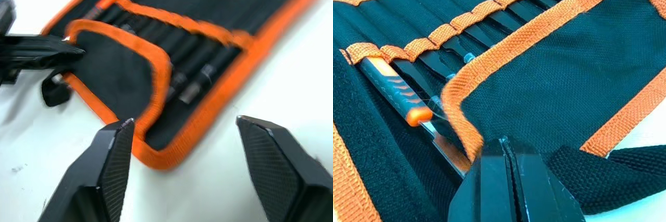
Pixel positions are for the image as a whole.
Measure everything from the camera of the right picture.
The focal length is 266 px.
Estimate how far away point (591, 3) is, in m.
0.143
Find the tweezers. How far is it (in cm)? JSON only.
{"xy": [497, 16], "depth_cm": 14.4}
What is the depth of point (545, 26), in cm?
13.5
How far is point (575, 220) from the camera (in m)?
0.060
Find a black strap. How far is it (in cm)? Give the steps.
Pixel: (622, 168)
Opposite edges: (619, 150), (619, 208)
Size in pixels = 208 - 150 = 58 px
Actual size ≈ 2.1 cm
Distance = focal length · actual size / size in pixels = 266 · 2.1 / 58 = 9.6 cm
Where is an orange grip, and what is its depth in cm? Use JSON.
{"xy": [392, 86], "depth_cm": 11.5}
